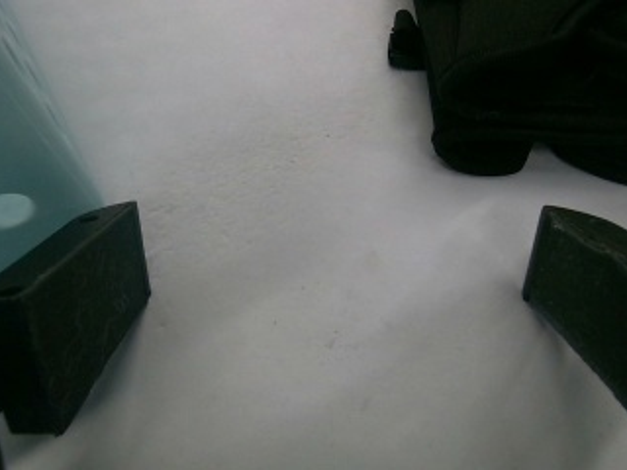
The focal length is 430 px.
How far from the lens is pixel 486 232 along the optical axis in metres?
0.108

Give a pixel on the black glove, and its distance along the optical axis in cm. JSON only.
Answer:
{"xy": [580, 89], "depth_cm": 9.9}

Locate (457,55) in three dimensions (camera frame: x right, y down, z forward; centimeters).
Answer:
(3.3, -4.1, 9.8)

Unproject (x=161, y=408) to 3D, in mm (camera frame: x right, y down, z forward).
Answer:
(-31, 36, 87)

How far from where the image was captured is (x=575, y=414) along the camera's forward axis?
88 millimetres

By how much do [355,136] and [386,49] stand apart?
0.038 m

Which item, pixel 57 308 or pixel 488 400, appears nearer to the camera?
pixel 57 308

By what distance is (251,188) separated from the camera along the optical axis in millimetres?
112

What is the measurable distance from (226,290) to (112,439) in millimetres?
37

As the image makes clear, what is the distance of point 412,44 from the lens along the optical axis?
0.130 m

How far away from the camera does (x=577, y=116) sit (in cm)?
10.1

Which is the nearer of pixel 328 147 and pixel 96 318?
pixel 96 318

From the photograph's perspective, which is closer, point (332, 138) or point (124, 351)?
point (124, 351)

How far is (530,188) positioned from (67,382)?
11.4 centimetres

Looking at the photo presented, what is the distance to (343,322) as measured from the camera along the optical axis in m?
0.096

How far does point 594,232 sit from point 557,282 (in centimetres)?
1.2

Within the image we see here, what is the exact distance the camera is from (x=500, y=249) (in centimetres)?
10.6

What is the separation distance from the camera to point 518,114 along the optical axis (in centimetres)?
10.1
